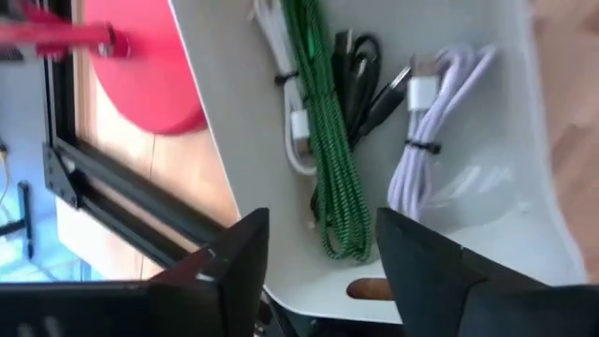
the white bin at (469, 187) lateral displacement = 8.9 cm to the right
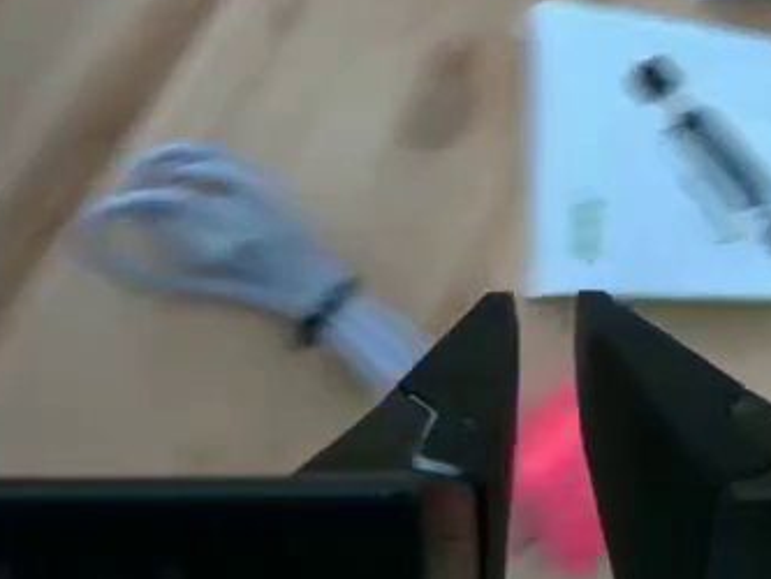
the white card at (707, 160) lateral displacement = 5.5 cm to the right
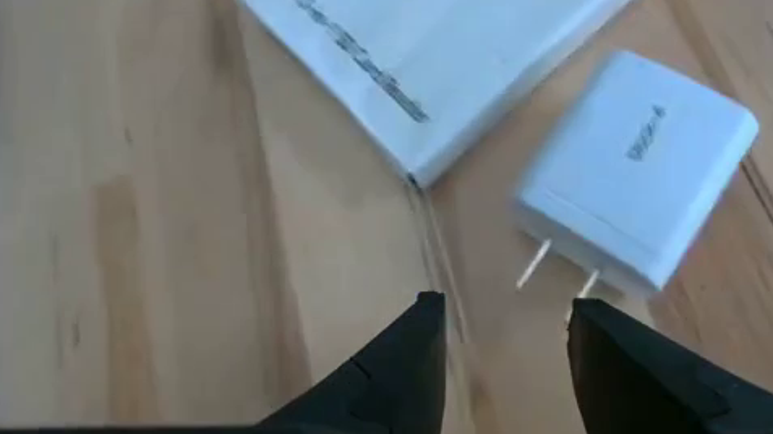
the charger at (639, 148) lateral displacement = 2.7 cm to the right
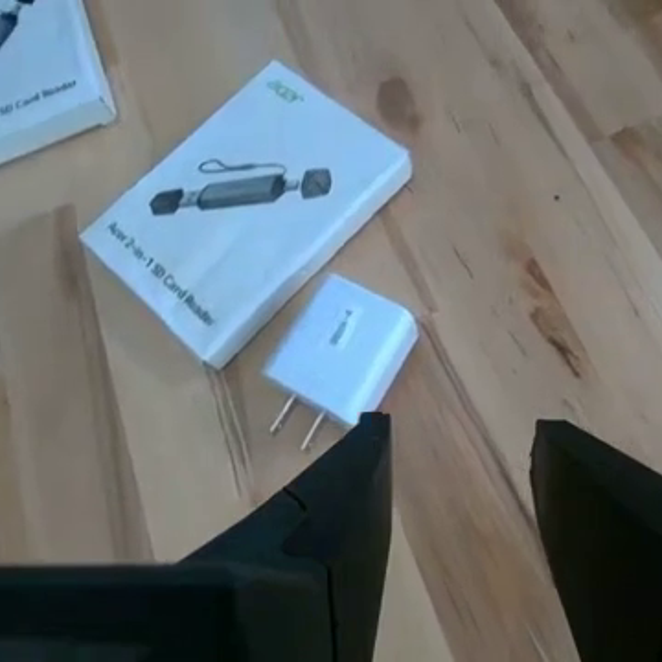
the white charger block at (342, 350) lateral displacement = 3.5 cm to the left
